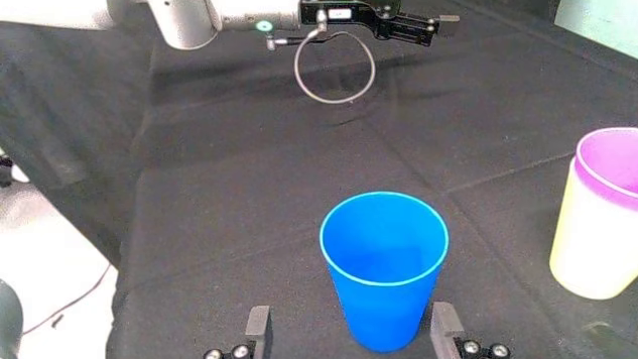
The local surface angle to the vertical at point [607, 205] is 4 deg.
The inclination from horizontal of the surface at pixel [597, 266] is 86 deg.
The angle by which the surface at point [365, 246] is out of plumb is 7 deg.
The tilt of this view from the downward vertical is 51 deg.
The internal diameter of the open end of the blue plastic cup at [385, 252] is 60 millimetres.
